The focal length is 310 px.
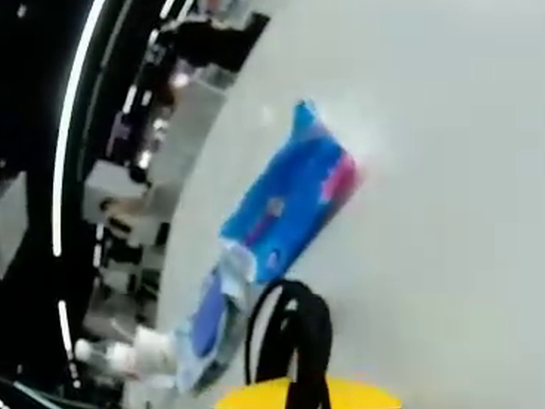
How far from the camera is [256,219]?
25.3 centimetres

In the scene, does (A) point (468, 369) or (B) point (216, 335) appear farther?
(B) point (216, 335)

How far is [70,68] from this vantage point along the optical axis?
3289mm

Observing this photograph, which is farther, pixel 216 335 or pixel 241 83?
pixel 241 83

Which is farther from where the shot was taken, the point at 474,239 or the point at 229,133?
the point at 229,133

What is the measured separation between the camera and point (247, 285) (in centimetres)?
25.0

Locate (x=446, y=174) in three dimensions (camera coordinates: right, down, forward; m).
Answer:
(0.076, -0.015, 0.123)

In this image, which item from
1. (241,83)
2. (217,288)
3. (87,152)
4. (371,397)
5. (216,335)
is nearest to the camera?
(371,397)

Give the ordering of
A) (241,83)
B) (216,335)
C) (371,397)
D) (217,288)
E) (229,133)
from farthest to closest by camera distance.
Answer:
(241,83), (229,133), (217,288), (216,335), (371,397)

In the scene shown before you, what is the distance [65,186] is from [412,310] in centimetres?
489.8

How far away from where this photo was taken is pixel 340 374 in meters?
0.138

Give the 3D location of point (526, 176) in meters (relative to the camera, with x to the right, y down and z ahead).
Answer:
(0.091, -0.013, 0.086)

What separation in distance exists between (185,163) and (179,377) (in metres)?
0.958

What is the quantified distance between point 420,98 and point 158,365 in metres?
0.432

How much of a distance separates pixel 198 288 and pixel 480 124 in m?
0.437

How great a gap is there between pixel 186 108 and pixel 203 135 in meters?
0.121

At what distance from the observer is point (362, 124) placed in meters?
0.199

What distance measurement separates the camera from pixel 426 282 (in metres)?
0.114

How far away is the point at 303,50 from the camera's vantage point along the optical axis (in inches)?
15.18

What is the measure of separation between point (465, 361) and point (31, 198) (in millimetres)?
4401

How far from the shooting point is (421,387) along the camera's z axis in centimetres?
9.5

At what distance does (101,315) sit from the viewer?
405.3 centimetres

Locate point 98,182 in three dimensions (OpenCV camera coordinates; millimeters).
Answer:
(-2360, -352, 3766)
